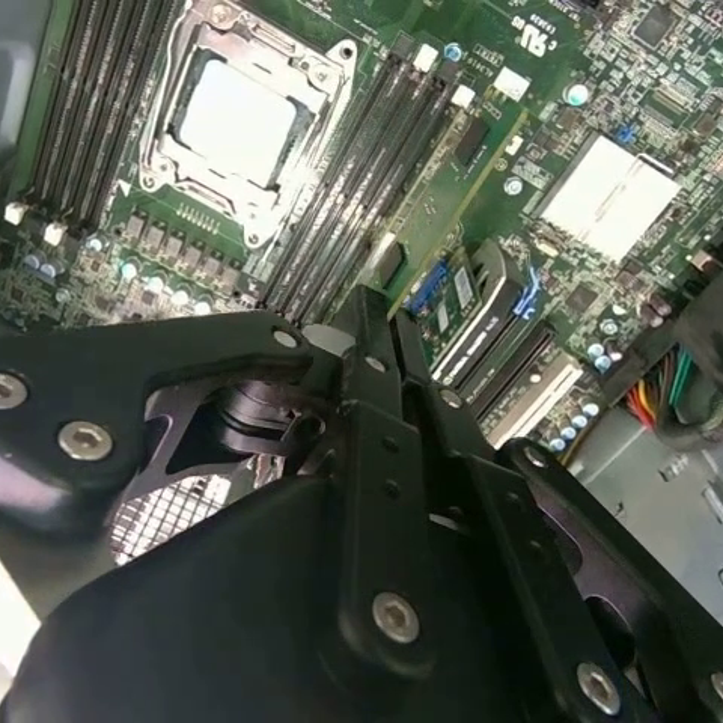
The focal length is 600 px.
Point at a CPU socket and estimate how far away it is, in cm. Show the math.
Position in the image: (252, 104)
Opposite edges: (157, 98), (322, 151)
Size in pixels = sqrt((322 - 157)^2 + (151 - 98)^2) = 173 px
Physical size ≈ 7.6 cm
Depth = focal length * physical size / size in pixels = 600 * 7.6 / 173 = 26.4 cm
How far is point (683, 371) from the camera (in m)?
0.268
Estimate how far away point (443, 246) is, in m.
0.286
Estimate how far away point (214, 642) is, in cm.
6.0
